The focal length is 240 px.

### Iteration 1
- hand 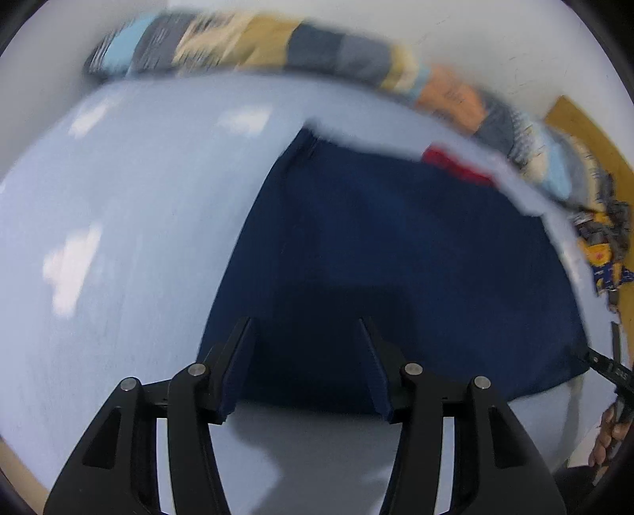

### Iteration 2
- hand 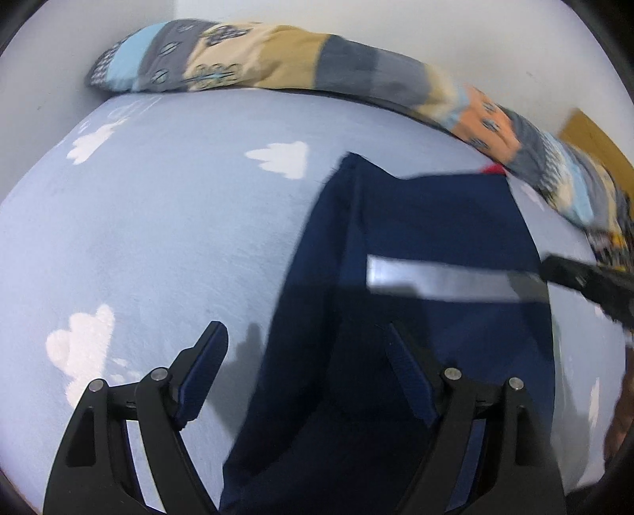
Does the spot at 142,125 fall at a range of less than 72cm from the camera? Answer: Yep
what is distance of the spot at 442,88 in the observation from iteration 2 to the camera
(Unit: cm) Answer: 34.2
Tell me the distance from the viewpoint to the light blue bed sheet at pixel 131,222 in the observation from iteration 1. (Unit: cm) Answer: 18.8
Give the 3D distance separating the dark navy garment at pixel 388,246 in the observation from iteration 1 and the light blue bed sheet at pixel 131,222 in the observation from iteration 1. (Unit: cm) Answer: 24.0
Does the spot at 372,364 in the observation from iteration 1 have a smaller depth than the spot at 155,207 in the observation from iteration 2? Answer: Yep
